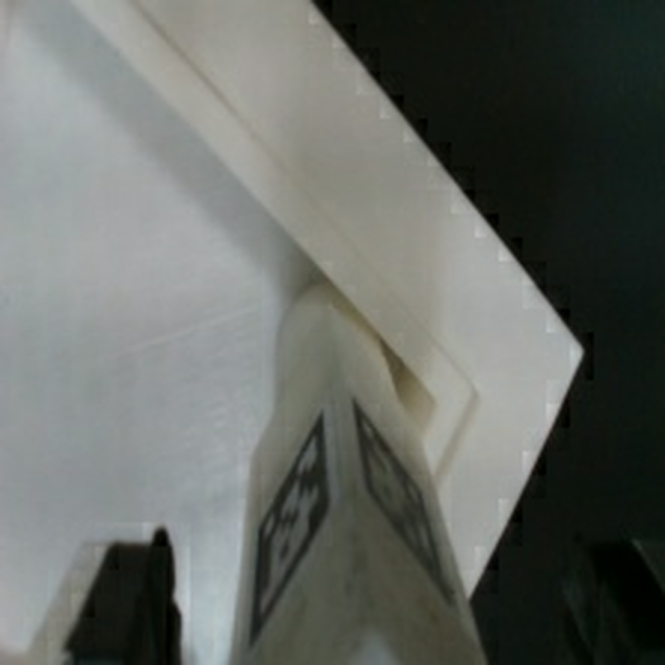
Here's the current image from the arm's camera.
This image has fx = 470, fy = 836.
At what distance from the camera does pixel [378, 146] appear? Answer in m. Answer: Depth: 0.108 meters.
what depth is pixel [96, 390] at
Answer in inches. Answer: Approximately 5.4 inches.
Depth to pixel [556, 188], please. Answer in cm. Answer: Roughly 14.3 centimeters from the viewpoint.
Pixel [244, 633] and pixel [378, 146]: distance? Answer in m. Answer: About 0.065 meters.
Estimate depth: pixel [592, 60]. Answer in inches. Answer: Somewhere near 5.4 inches.
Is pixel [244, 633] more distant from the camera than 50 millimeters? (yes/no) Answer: Yes
